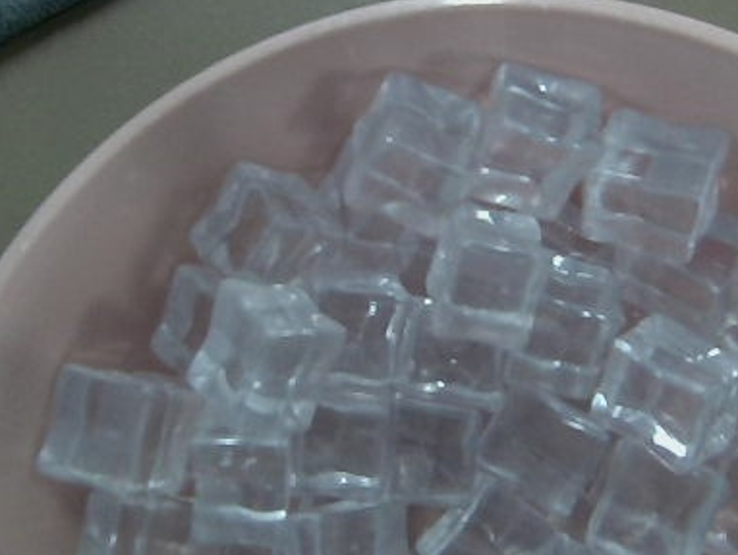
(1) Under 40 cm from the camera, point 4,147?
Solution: yep
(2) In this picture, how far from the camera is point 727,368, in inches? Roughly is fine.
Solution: about 7 in
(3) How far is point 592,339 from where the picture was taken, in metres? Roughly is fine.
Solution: about 0.19 m
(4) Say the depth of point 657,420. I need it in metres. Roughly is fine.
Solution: about 0.19 m
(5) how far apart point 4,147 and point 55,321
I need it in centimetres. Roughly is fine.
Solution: about 12 cm
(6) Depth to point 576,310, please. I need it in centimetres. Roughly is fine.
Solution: about 19 cm
